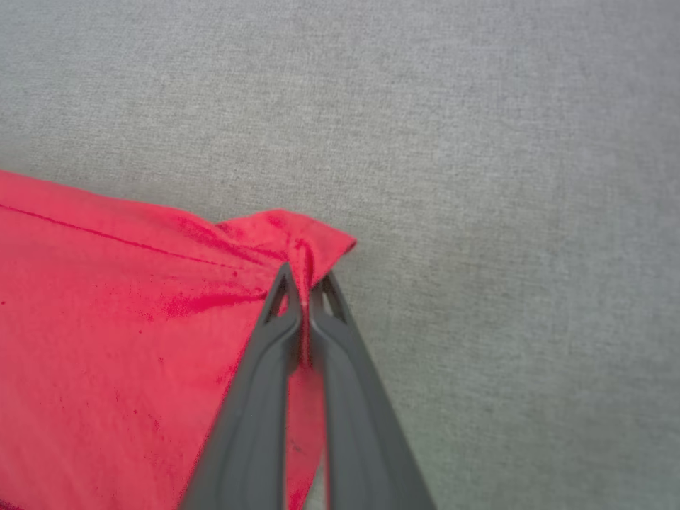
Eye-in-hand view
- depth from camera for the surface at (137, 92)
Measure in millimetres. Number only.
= 201
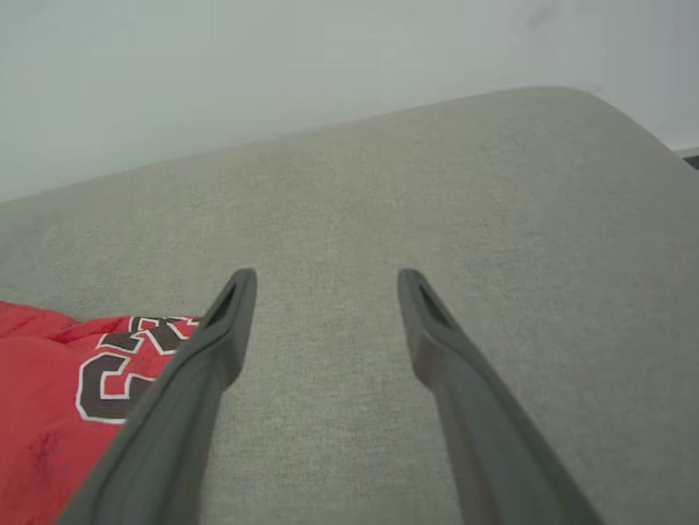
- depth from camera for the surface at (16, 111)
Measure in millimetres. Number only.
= 575
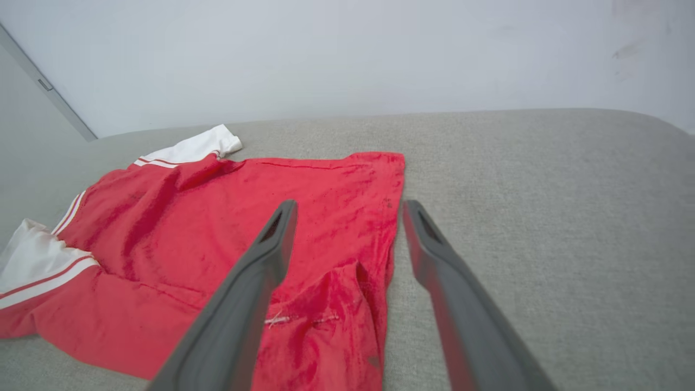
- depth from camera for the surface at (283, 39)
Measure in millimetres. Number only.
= 542
